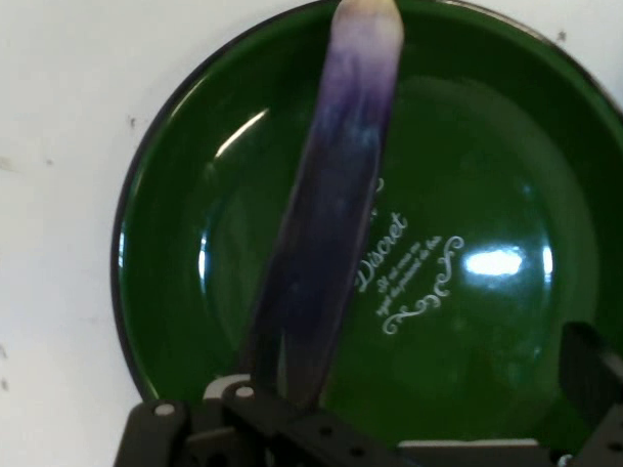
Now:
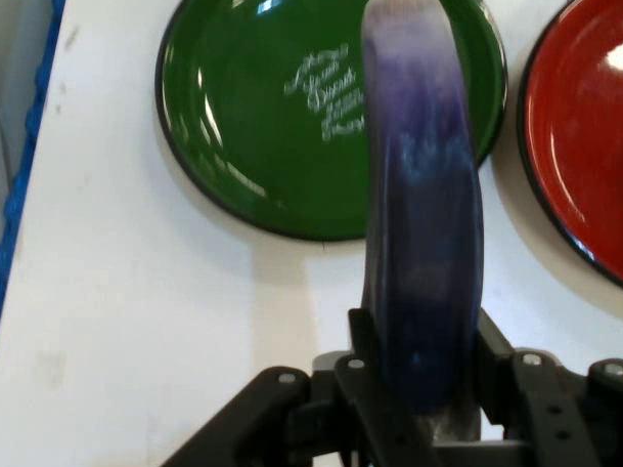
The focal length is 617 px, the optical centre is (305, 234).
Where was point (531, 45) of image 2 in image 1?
out of view
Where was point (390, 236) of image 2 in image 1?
moved
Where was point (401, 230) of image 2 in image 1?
moved
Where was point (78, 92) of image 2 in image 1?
[22, 351]
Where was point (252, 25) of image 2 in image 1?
[234, 187]
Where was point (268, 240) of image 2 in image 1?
out of view
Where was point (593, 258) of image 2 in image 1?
out of view
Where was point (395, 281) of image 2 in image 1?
moved
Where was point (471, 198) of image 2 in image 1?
moved
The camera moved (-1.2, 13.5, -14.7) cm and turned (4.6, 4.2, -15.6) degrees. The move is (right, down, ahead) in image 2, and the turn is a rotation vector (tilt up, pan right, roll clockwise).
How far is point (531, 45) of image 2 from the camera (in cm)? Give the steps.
Same point in image 1: out of view, so can't triangulate
Depth ~ 42.7 cm
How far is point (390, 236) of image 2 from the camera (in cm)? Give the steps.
Same point in image 1: it moved, so can't triangulate
Depth ~ 15.4 cm
